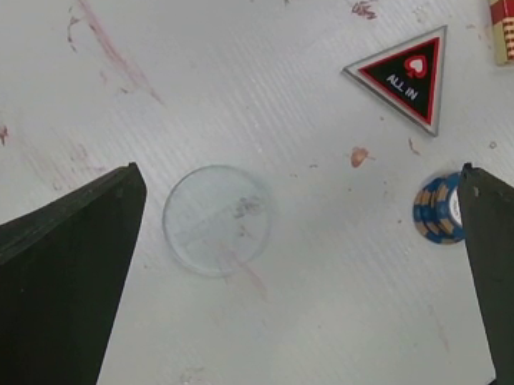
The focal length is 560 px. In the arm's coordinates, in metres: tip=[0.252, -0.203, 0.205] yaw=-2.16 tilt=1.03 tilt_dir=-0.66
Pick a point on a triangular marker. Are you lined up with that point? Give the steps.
Triangular marker: at (403, 75)
Going straight down, the gripper lands at: (277, 190)
Error right in the picture ≈ 0.076 m
Error up in the picture ≈ 0.069 m
Picture right, in the arm's axes = (cos(yaw), sin(yaw)) = (cos(-2.16), sin(-2.16)) = (-0.556, -0.831)
Picture up, in the arm's axes = (-sin(yaw), cos(yaw)) = (0.831, -0.556)
Move = error right × picture right + error up × picture up = 0.076 × (-0.556, -0.831) + 0.069 × (0.831, -0.556) = (0.015, -0.102) m
Goal = tip + move = (0.252, -0.203) + (0.015, -0.102) = (0.267, -0.305) m
Distance to move = √(0.015² + (-0.102)²) = 0.103 m
Lined up (within 0.02 m)? 0.103 ≥ 0.02, so no
